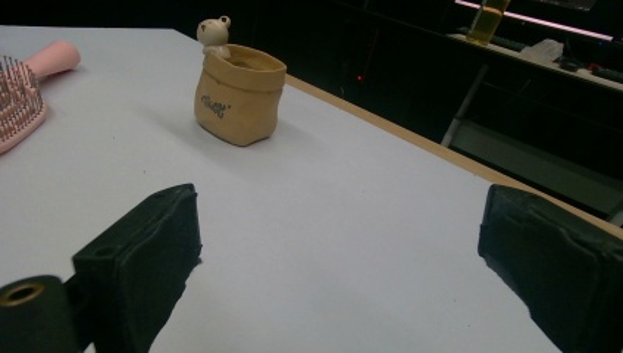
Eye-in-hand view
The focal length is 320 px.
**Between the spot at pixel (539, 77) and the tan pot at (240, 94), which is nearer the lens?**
Going with the tan pot at (240, 94).

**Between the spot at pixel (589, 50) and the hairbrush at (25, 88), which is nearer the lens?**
Going with the hairbrush at (25, 88).

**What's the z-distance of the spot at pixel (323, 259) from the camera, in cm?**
I'd estimate 21.4 centimeters.

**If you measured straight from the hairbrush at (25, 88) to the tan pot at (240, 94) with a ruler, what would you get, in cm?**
Somewhere around 17.1 centimeters.

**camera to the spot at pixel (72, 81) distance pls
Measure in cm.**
It's about 34.5 centimeters away.

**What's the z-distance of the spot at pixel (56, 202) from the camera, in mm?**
Looks like 202 millimeters.

